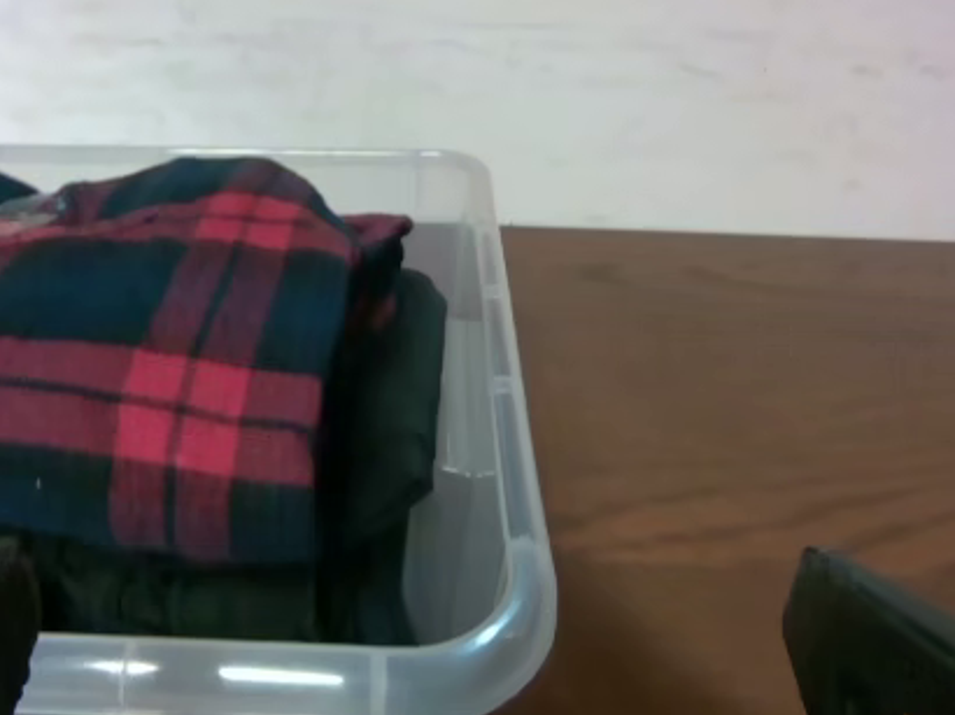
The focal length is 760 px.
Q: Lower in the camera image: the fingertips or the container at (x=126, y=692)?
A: the container at (x=126, y=692)
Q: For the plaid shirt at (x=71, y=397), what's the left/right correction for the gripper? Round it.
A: left 3 inches
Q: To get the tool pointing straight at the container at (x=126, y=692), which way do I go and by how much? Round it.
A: left 2 inches; down 2 inches
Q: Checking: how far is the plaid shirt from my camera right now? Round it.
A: 7 inches
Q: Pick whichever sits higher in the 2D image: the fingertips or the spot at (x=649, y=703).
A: the fingertips
